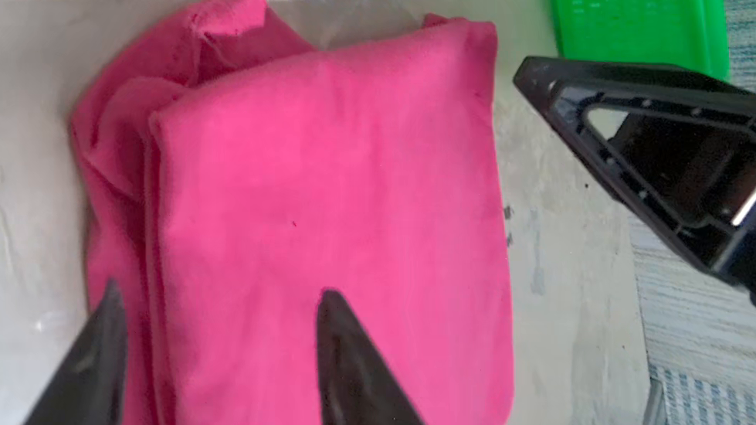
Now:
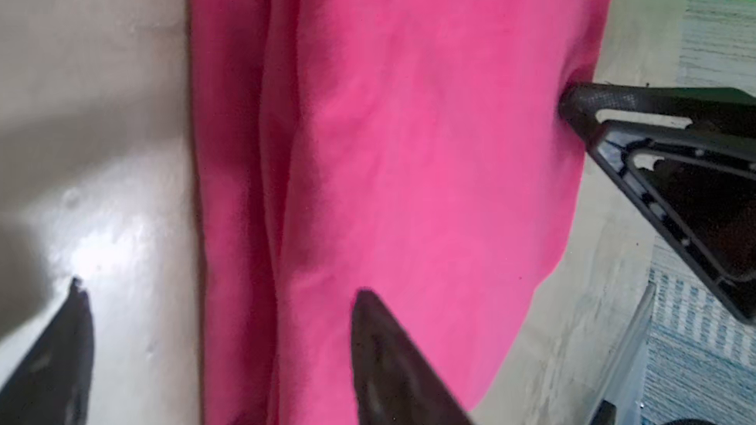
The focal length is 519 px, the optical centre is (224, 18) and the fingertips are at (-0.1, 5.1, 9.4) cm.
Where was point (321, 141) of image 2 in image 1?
[192, 409]
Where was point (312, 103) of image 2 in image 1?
[180, 377]
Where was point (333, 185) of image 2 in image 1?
out of view
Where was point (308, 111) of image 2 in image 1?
[179, 385]
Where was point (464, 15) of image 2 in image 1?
[330, 236]
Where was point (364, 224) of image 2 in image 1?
out of view
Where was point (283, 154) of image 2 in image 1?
[171, 416]
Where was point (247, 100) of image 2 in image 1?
[143, 364]
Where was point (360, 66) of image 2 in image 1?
[217, 337]
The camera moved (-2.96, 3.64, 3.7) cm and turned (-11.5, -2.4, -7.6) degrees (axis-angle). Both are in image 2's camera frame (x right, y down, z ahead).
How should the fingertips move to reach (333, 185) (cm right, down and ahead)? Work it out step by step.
Same point in image 1: out of view, so can't triangulate
Depth ≈ 10.9 cm
Right of the camera ≈ 2.3 cm
Down from the camera ≈ 3.3 cm
From the fingertips = (right, down, depth) - fingertips = (2.3, 3.3, 10.9) - (-0.1, 5.1, 9.4) = (2.4, -1.8, 1.5) cm
Is that point where the fingertips would close? no
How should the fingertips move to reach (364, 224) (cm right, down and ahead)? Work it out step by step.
Same point in image 1: out of view, so can't triangulate
Depth ≈ 11.8 cm
Right of the camera ≈ 3.2 cm
Down from the camera ≈ 4.4 cm
From the fingertips = (right, down, depth) - fingertips = (3.2, 4.4, 11.8) - (-0.1, 5.1, 9.4) = (3.3, -0.7, 2.4) cm
Is that point where the fingertips would close? no
